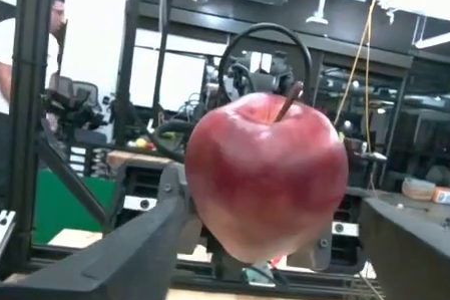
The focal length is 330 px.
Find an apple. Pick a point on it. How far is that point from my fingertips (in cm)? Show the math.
Where the fingertips would meet: at (280, 215), depth ≈ 10.9 cm
Apple: at (268, 175), depth ≈ 10.9 cm
Ahead = object depth − fingertip depth = 10.9 − 10.9 = 0.0 cm
Right of the fingertips ≈ -0.4 cm
Down from the fingertips ≈ -1.3 cm
Distance = √(ahead² + right² + down²) = √(0.0² + (-0.4)² + (-1.3)²) = 1.4 cm
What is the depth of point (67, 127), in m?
1.673
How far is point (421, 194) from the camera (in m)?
5.159
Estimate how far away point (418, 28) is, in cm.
458.8
